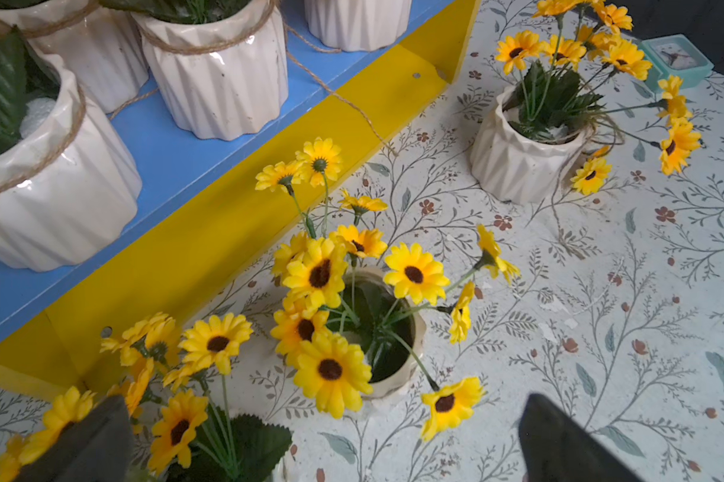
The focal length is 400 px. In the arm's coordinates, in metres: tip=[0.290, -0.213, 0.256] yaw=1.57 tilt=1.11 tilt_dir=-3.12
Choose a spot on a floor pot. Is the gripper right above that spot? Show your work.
Floor pot: pixel (44, 204)
Going straight down, the gripper lands at: (333, 477)
Error right in the picture ≈ -0.134 m
Error up in the picture ≈ 0.091 m
Picture right, in the arm's axes = (cos(yaw), sin(yaw)) = (cos(1.57), sin(1.57)) = (0.001, 1.000)
Picture up, in the arm's axes = (-sin(yaw), cos(yaw)) = (-1.000, 0.001)
Move = error right × picture right + error up × picture up = -0.134 × (0.001, 1.000) + 0.091 × (-1.000, 0.001) = (-0.091, -0.134) m
Goal = tip + move = (0.290, -0.213) + (-0.091, -0.134) = (0.199, -0.347) m
Length of the move = √((-0.091)² + (-0.134)²) = 0.162 m
Lined up (within 0.02 m)? 0.162 ≥ 0.02, so no
